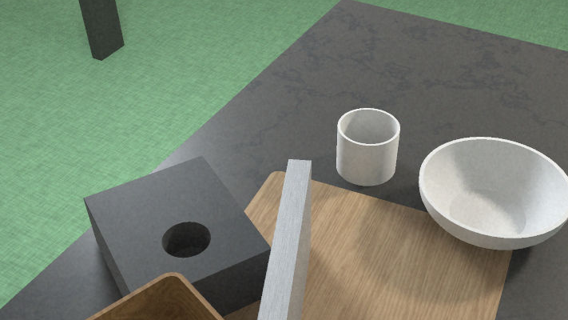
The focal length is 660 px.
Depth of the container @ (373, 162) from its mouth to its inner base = 2.4 inches
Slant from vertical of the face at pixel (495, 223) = 90 deg
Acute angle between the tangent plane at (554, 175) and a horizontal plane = 80 deg
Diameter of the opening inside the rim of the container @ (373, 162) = 2.8 inches
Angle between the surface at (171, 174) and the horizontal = 0 deg
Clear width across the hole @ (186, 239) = 2.0 inches
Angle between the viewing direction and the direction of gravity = 50 deg
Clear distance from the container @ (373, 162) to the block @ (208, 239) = 6.4 inches
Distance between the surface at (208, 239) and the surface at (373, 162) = 9.1 inches
